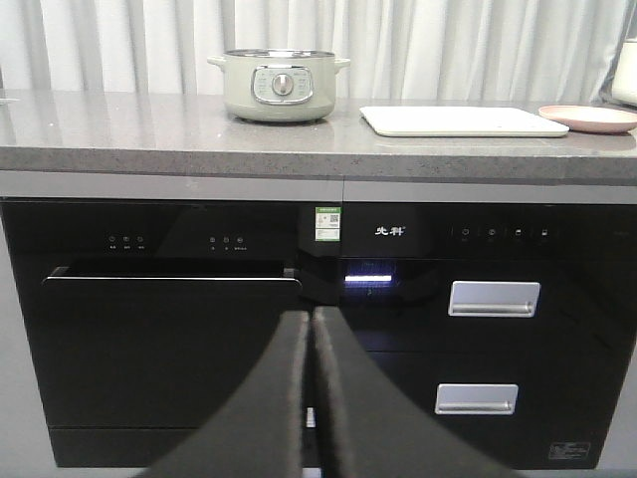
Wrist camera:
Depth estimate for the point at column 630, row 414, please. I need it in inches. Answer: 41.0
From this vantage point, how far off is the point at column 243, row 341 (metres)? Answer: 0.958
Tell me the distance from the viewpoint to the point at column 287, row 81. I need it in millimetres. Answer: 952
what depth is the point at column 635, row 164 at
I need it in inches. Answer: 32.5
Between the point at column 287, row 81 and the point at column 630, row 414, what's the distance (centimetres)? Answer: 99.1
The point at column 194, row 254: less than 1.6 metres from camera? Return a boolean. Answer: true
